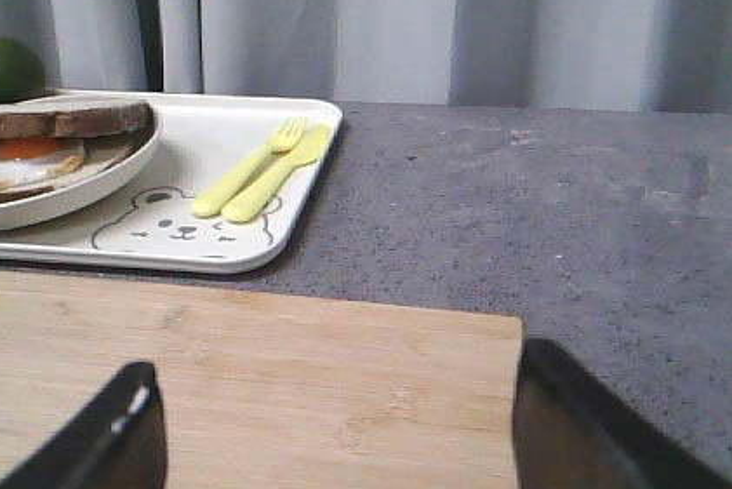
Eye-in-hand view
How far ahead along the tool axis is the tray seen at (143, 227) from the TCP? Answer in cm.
Close to 41cm.

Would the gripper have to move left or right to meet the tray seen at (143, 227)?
Should be left.

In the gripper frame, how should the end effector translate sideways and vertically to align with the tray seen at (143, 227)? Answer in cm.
The gripper should go 12cm left and 15cm down.

